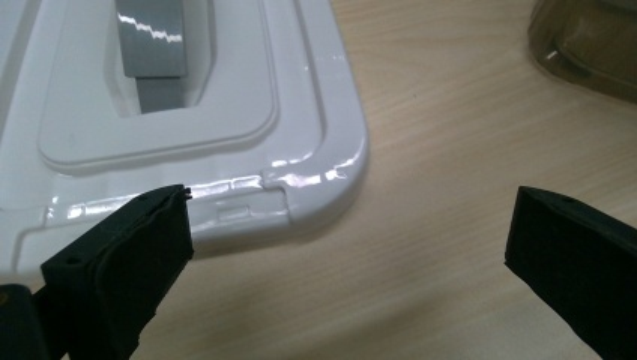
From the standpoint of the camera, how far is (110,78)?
5.77 inches

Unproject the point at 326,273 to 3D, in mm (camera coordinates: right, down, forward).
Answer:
(3, 35, 122)

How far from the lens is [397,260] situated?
12.4 centimetres

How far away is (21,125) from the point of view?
13.9cm

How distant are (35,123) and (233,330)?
123mm

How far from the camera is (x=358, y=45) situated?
17.5cm

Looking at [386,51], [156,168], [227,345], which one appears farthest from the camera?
[386,51]

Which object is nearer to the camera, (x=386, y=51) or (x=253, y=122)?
(x=253, y=122)

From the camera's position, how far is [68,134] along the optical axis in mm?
133

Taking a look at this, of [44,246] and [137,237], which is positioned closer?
[137,237]

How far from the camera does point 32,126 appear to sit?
13.8 cm

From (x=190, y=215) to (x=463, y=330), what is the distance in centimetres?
10.7

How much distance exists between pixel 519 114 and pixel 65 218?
0.653 feet

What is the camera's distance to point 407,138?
0.149 metres

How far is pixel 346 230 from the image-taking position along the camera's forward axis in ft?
0.425

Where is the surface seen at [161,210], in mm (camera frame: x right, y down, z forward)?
(-36, 7, 73)

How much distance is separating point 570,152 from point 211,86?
0.165 metres
